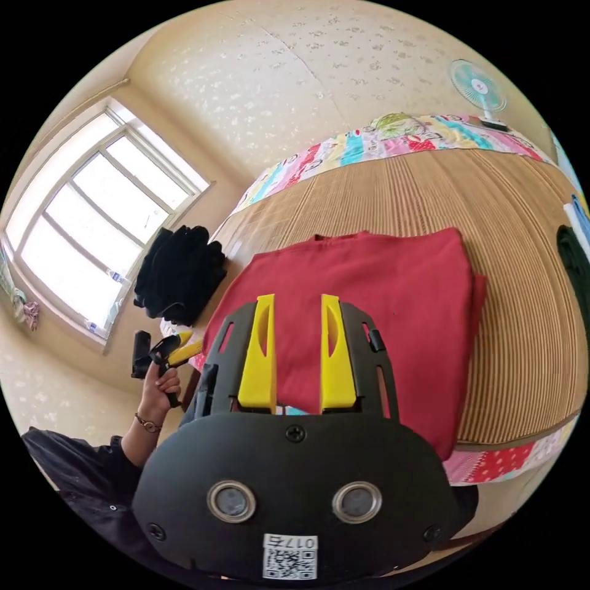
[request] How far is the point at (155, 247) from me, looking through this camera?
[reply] Roughly 47.0 centimeters.
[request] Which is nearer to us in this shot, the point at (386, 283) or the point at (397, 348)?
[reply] The point at (397, 348) is closer.
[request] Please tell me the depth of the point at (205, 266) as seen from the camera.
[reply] It's roughly 62.2 centimeters from the lens.
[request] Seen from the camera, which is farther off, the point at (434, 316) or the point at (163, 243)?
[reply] The point at (163, 243) is farther.
